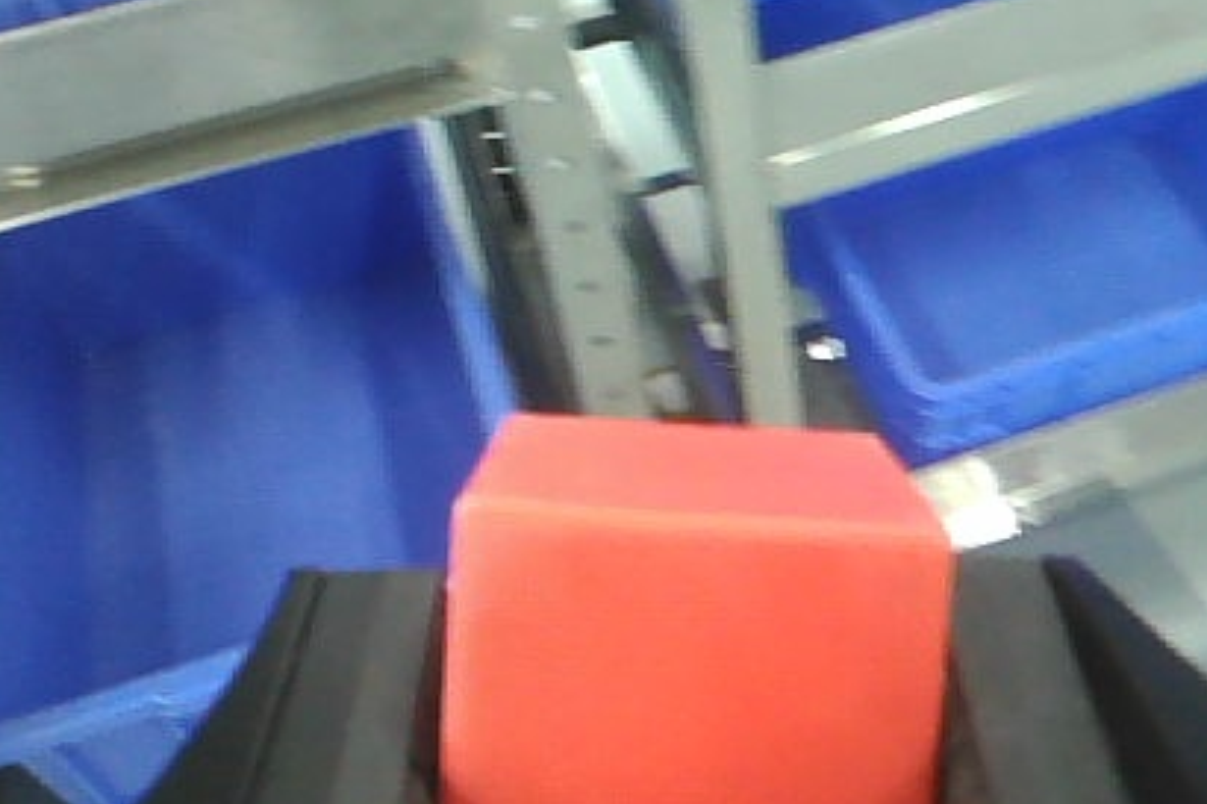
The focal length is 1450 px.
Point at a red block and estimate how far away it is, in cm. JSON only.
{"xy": [696, 614], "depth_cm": 9.3}
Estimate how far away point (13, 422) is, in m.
1.171
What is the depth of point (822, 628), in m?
0.094
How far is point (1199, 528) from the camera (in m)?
1.166
